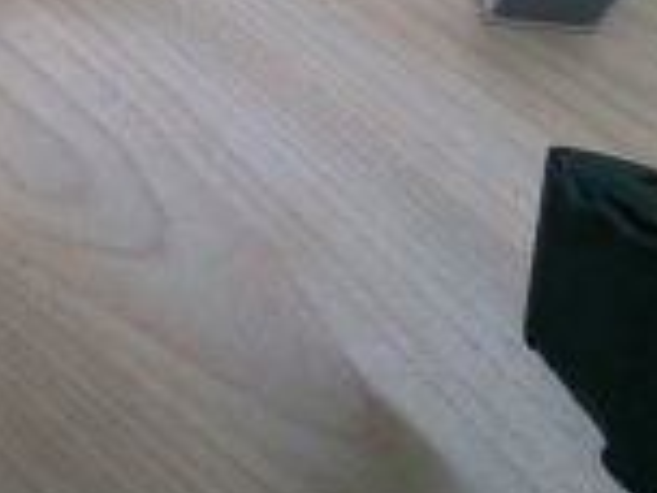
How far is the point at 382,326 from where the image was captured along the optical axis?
5.16 inches

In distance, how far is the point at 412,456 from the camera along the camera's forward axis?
0.124 m

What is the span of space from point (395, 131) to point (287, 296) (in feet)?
0.107

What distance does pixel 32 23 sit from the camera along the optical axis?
0.140 m

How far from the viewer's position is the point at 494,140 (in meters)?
0.148

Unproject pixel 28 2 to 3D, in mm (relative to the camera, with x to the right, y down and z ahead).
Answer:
(-48, -39, 142)

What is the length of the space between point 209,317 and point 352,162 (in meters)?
0.033

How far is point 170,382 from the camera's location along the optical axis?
12.1cm

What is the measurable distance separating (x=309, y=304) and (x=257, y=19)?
0.049 metres

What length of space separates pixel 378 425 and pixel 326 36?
0.202ft

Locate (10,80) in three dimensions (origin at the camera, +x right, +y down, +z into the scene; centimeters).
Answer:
(-4.8, -2.5, 13.5)

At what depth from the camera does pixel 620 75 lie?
0.159 metres

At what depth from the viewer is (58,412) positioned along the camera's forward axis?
0.380 feet

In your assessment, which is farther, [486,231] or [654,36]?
[654,36]

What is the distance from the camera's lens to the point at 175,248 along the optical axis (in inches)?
5.07

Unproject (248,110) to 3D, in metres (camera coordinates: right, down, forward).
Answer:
(-0.012, -0.021, 0.141)

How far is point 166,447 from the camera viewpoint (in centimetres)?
11.7

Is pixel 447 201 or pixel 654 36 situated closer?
pixel 447 201

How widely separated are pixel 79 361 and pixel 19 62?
0.159ft
